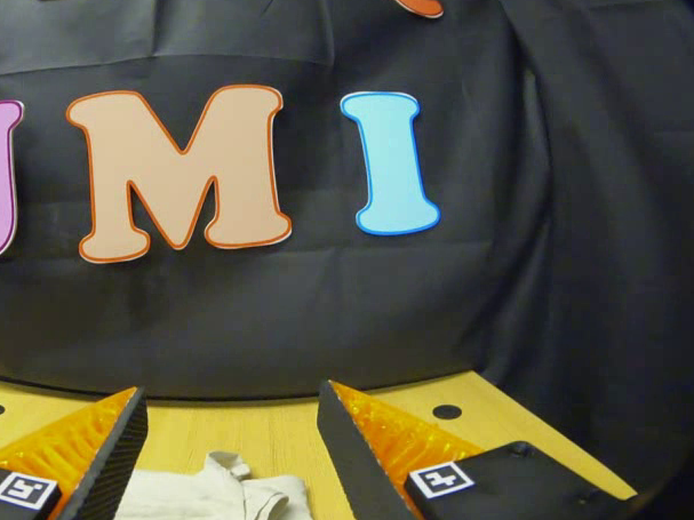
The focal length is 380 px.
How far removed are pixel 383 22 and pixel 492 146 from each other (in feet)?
0.791

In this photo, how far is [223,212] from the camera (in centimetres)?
37.5

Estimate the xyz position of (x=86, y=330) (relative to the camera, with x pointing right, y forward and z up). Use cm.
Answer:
(-30.8, 35.5, -10.7)

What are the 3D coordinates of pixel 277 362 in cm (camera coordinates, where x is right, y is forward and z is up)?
(-8.1, 43.9, -14.7)

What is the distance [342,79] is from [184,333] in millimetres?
396

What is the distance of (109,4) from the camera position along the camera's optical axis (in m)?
0.271

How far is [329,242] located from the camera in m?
0.428

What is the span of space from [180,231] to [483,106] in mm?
449

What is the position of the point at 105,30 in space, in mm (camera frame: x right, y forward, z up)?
(-256, 279, 313)

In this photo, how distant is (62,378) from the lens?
362mm

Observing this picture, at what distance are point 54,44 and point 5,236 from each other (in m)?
0.284

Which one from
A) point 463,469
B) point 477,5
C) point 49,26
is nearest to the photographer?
point 463,469

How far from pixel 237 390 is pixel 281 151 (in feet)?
1.118

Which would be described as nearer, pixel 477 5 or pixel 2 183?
pixel 2 183

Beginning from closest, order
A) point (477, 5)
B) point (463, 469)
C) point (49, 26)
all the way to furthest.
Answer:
point (463, 469) → point (49, 26) → point (477, 5)

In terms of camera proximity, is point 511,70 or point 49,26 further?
point 511,70

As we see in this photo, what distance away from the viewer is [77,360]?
360mm

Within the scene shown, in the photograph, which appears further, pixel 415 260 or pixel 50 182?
pixel 415 260

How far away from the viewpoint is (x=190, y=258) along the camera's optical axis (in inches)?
14.71

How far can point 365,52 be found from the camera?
1.333 feet

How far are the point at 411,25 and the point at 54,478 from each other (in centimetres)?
59.3

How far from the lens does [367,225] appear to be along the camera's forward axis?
0.434 meters

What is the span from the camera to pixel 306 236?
416 millimetres
